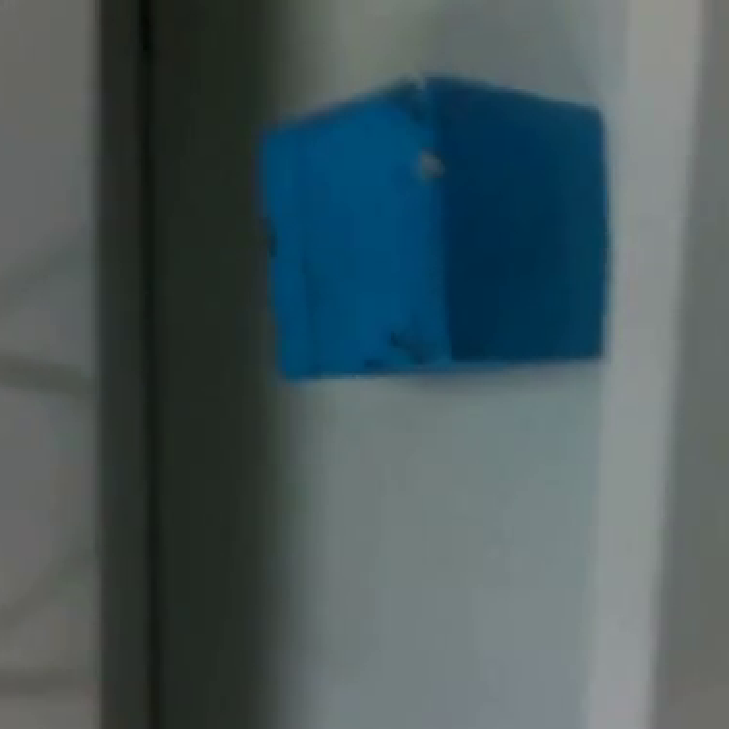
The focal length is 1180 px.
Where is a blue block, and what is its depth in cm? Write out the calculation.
Location: (439, 207)
Opposite edges: (428, 82), (444, 370)
Span in pixels = sqrt((444 - 428)^2 + (370 - 82)^2) = 288 px
Actual span ≈ 5.1 cm
Depth = focal length * actual span / span in pixels = 1180 * 5.1 / 288 = 20.9 cm
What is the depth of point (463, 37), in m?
0.279
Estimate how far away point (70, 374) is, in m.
0.240
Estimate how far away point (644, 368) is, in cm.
16.1
